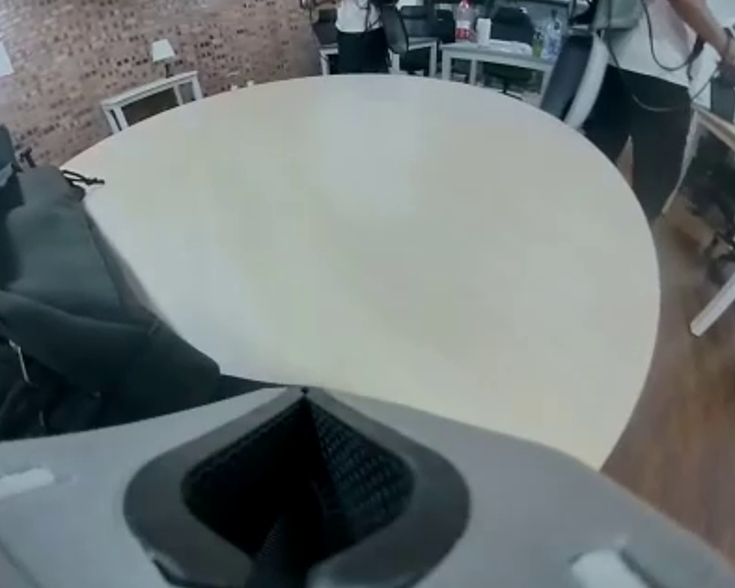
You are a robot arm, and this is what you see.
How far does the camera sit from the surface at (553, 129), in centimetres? 34.0
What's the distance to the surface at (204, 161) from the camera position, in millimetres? 294
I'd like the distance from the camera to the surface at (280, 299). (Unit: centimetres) 16.2
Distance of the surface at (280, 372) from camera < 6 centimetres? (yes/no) no
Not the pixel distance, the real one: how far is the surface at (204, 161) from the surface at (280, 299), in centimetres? 26.9
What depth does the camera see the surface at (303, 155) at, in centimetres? 28.6
